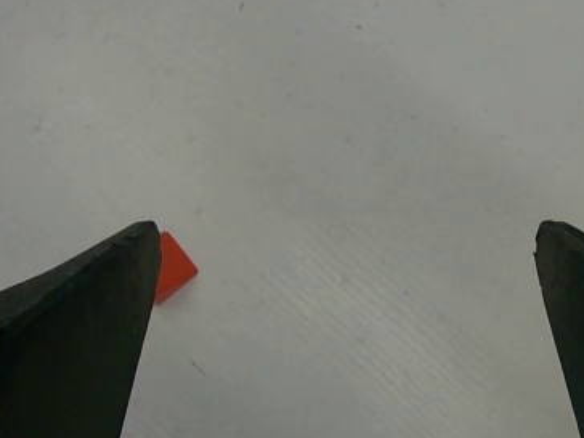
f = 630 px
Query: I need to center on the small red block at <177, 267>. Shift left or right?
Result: The small red block at <177, 267> is positioned to the gripper's left.
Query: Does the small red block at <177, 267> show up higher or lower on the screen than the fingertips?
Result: In the picture, the small red block at <177, 267> appears lower than the fingertips.
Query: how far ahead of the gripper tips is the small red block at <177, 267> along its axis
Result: Ignoring sideways offset, the small red block at <177, 267> is ahead of the fingertips along the tool axis by 78 millimeters.
